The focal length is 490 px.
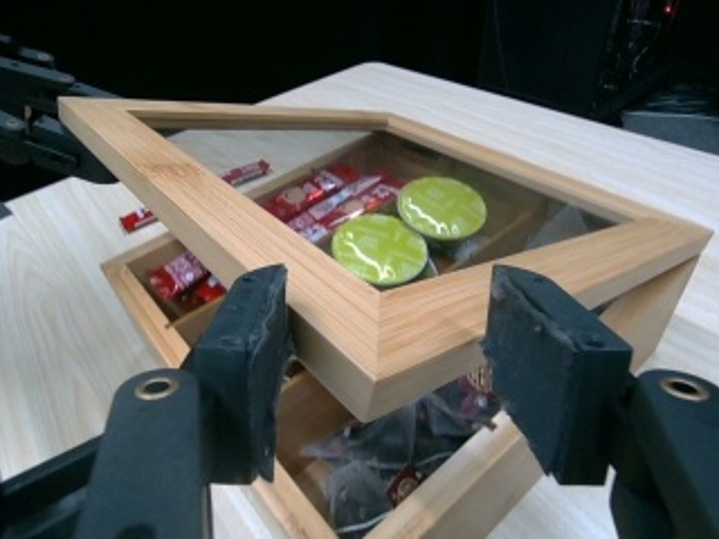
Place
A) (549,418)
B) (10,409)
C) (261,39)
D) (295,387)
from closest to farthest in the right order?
(549,418) < (295,387) < (10,409) < (261,39)

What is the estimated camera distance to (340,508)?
0.632ft

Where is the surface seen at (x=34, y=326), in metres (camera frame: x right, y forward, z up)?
(-0.242, 0.352, -0.043)

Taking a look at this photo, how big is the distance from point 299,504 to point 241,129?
0.212 metres

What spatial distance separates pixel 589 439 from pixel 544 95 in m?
1.932

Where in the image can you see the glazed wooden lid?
(365,293)

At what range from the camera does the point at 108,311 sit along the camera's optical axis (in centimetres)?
35.9

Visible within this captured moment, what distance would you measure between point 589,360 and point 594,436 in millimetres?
13

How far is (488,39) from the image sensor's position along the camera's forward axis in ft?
5.748

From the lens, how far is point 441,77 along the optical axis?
1.724 meters

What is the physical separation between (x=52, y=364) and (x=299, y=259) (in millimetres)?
275

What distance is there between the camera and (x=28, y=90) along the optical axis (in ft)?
0.849

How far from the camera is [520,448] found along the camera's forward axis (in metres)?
0.187

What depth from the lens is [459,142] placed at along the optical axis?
0.345 m

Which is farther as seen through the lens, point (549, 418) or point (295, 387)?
point (295, 387)

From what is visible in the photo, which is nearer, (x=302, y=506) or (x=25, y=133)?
(x=302, y=506)

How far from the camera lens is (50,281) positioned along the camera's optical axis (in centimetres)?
39.1

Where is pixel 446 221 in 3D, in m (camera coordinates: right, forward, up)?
(0.049, 0.280, 0.028)
